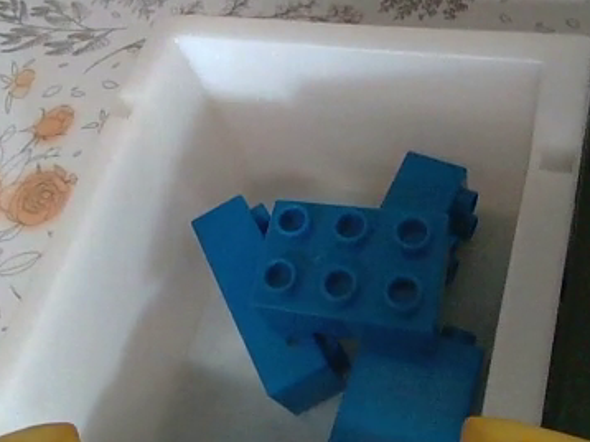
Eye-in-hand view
1. Tell me the distance between the camera and the spot at (74, 388). (in m)
0.168
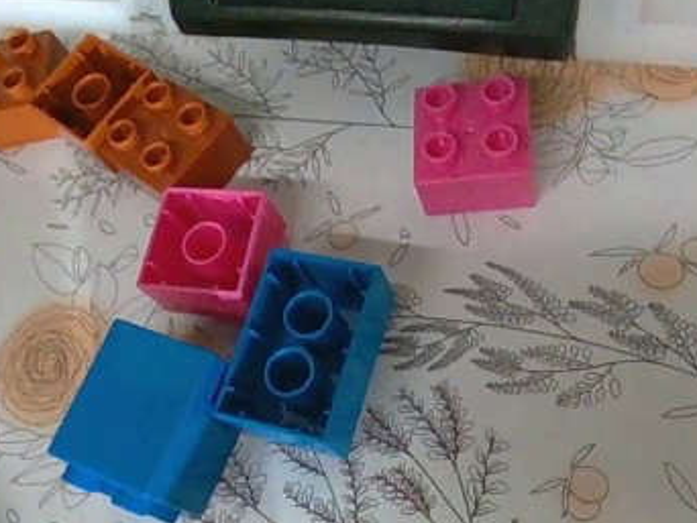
2. Tell me the distance between the camera and the spot at (88, 239). (in m)
0.262
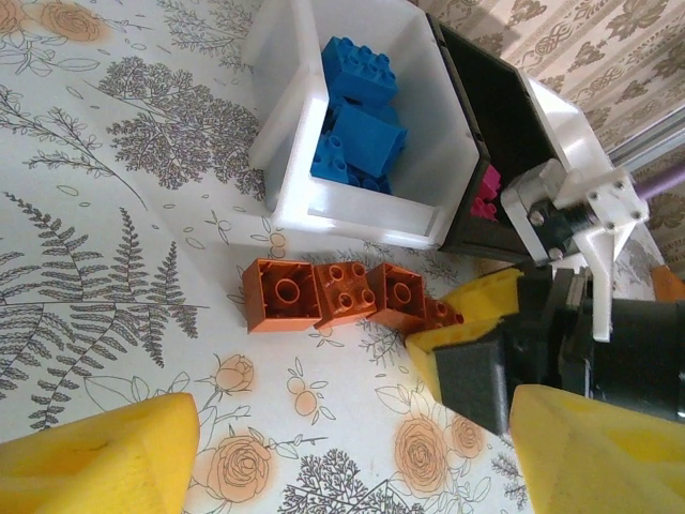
3. Tell me the distance between the camera and the spot at (113, 280). (in m)
0.183
